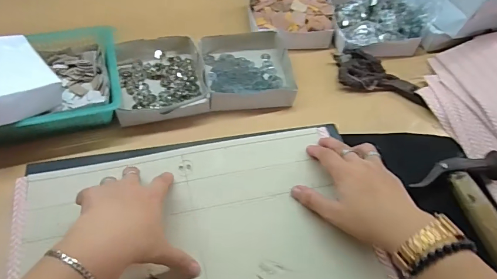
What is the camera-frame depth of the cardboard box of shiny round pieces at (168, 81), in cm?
58.2
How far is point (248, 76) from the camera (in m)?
0.593
